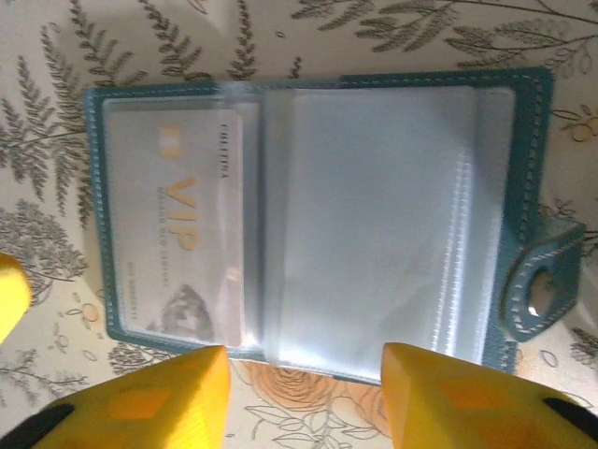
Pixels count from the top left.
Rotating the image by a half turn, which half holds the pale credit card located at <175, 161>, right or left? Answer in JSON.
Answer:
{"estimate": "right"}
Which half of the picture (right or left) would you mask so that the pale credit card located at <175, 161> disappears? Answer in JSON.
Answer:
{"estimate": "left"}
